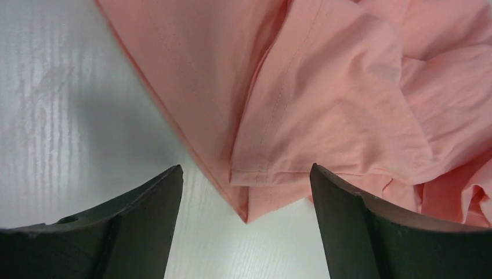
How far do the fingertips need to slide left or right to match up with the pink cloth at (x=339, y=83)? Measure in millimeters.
right 62 mm
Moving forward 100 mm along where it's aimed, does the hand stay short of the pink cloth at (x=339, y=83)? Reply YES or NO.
NO
